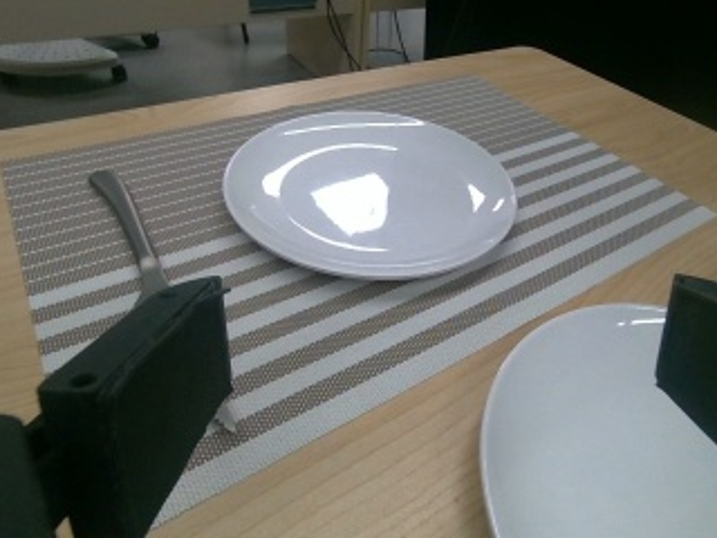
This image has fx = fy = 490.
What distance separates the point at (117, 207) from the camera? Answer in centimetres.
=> Roughly 31.8cm.
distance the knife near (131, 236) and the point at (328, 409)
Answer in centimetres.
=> Roughly 16.3cm.
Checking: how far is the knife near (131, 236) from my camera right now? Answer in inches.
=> About 11.7in from the camera.
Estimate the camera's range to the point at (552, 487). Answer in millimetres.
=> Its depth is about 198mm.
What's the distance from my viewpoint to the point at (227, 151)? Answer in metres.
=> 0.387m.
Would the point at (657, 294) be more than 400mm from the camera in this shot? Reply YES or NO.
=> NO
